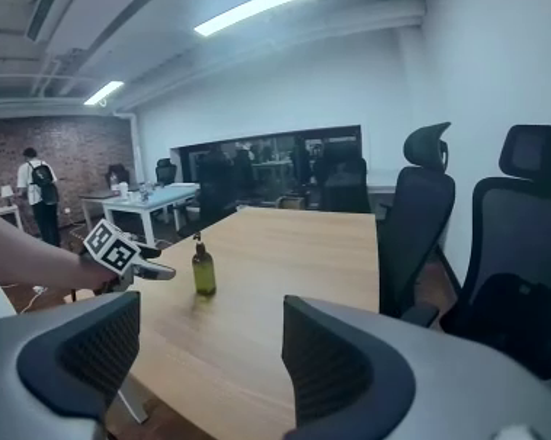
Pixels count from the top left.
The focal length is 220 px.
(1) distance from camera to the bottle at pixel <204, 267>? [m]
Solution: 0.53
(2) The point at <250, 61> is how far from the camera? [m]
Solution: 2.67
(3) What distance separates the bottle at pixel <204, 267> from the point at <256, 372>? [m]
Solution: 0.27
